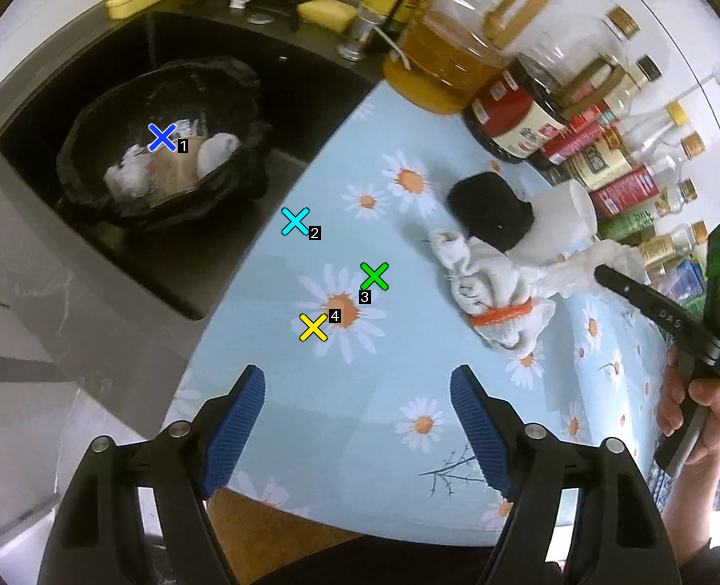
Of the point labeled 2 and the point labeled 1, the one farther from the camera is the point labeled 1.
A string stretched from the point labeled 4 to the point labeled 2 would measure 0.076 metres.
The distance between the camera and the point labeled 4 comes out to 0.196 metres.
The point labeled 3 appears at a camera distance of 0.220 metres.
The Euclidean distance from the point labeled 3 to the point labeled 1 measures 0.394 metres.
